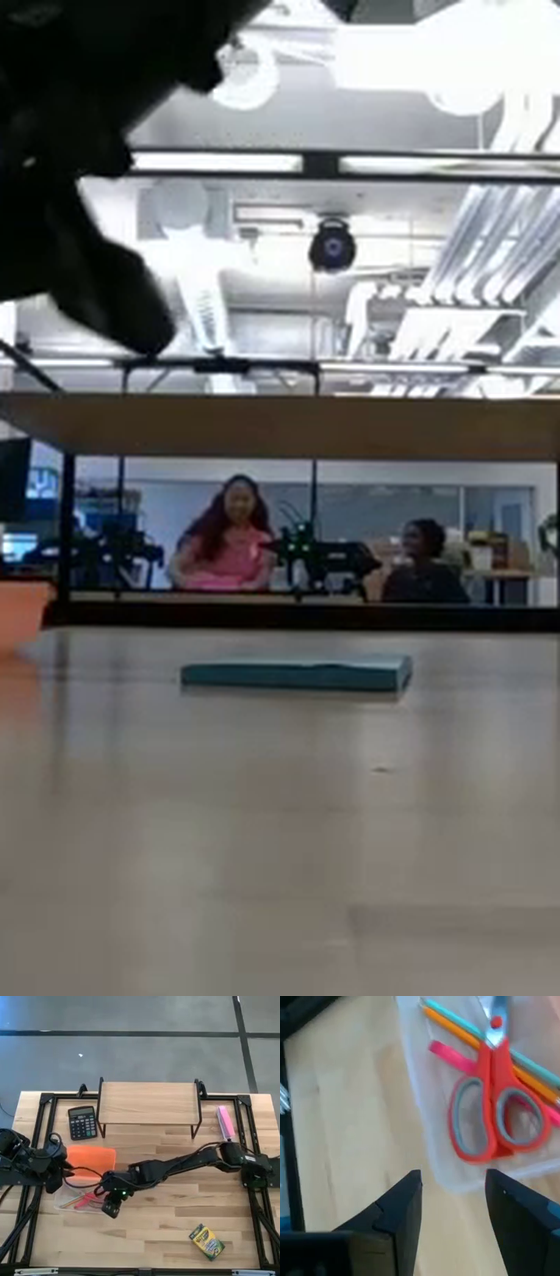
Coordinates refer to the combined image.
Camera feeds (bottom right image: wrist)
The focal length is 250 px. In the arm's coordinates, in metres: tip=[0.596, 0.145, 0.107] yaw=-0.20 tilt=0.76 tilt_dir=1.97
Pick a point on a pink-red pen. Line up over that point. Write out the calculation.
Pink-red pen: at (452, 1058)
Spot straight below the gripper: (506, 1188)
Gap right in the image ≈ -0.036 m
Gap up in the image ≈ 0.113 m
Image right, in the arm's axes = (cos(yaw), sin(yaw)) = (cos(-0.20), sin(-0.20)) = (0.980, -0.199)
Image up, in the arm's axes = (-sin(yaw), cos(yaw)) = (0.199, 0.980)
Move = gap right × image right + gap up × image up = -0.036 × (0.980, -0.199) + 0.113 × (0.199, 0.980) = (-0.013, 0.118) m
Goal = tip + move = (0.596, 0.145) + (-0.013, 0.118) = (0.583, 0.263) m
Length of the move = √((-0.013)² + 0.118²) = 0.119 m
Lined up before the move (within 0.02 m)? 0.119 ≥ 0.02, so no
